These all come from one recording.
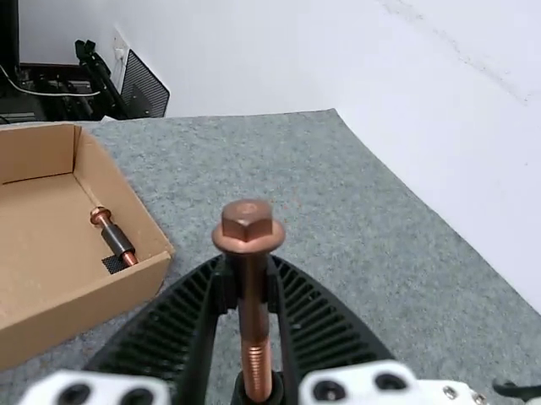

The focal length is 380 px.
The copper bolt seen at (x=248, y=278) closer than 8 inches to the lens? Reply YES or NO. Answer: YES
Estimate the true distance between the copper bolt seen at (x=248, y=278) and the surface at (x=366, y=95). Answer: About 25.5 inches.
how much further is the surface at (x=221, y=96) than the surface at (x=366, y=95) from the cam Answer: Approximately 10.7 inches.
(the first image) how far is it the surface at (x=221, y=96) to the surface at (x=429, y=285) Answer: About 26.5 inches, straight-line.
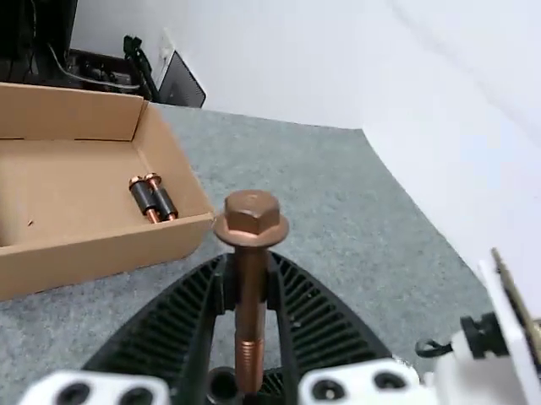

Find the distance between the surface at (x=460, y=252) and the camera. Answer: 27.0 inches, roughly.
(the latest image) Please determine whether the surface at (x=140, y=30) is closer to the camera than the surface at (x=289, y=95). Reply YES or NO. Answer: NO
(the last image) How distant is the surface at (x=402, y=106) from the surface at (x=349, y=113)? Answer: Close to 5.0 inches.
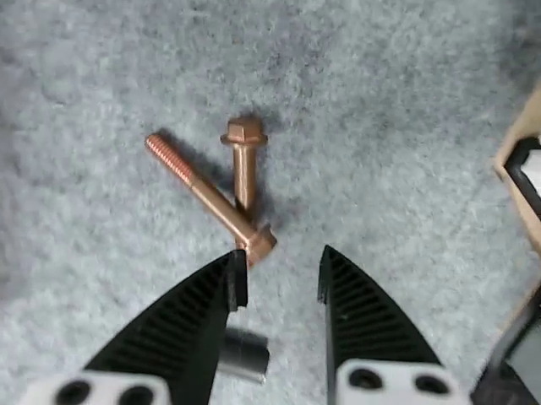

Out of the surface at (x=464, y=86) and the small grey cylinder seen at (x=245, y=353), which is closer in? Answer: The surface at (x=464, y=86) is closest.
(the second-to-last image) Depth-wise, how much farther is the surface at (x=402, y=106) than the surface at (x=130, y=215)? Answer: Something like 12.9 inches.
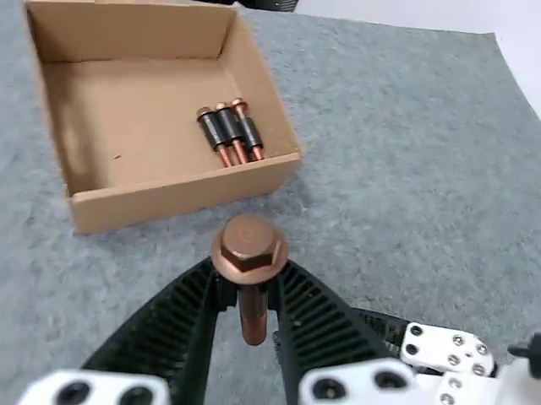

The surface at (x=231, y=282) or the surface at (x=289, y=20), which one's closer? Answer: It's the surface at (x=231, y=282).
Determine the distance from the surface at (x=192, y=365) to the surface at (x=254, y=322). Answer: That's roughly 2.0 inches.
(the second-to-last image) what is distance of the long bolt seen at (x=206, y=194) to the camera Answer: Maybe 6.5 inches.
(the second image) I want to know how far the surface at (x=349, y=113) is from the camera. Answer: It's 33.5 inches away.
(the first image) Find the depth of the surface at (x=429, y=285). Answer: Approximately 20.0 inches.
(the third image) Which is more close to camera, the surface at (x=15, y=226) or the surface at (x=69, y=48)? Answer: The surface at (x=69, y=48) is closest.
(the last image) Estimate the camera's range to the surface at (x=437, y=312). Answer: The depth is 14.7 inches.
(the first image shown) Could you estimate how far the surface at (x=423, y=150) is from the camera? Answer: It's about 25.5 inches away.
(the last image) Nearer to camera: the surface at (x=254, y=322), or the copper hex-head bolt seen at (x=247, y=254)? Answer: Going with the copper hex-head bolt seen at (x=247, y=254).
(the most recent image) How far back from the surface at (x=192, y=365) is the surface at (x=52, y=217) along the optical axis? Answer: 9.4 inches.
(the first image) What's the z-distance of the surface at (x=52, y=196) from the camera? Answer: Looks like 15.9 inches.
